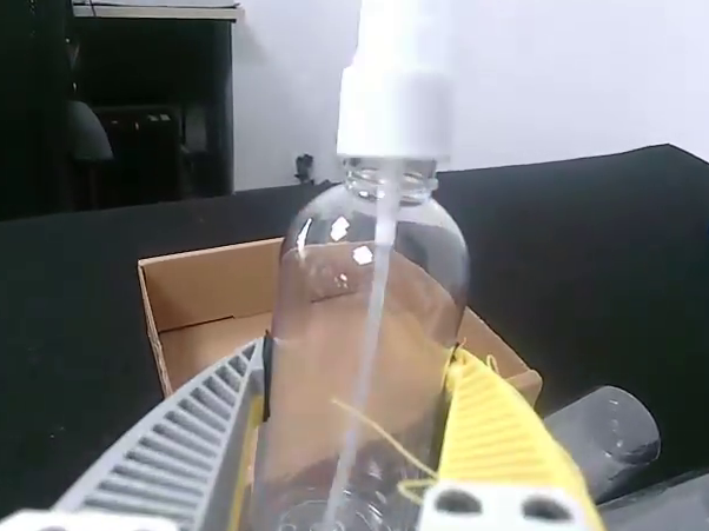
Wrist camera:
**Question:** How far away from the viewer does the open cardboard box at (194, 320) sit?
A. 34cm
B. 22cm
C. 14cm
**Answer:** A. 34cm

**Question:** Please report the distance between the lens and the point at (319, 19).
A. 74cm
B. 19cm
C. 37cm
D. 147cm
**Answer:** D. 147cm

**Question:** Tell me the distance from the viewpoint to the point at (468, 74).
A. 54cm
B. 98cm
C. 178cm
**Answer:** B. 98cm

